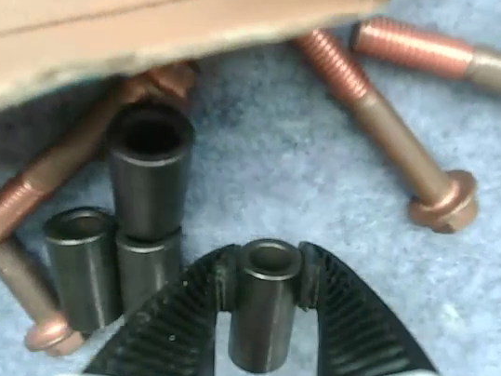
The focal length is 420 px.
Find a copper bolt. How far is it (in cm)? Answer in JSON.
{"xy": [443, 205], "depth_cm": 11.2}
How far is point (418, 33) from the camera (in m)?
0.096
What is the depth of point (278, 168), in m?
0.118
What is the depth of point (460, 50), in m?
0.097
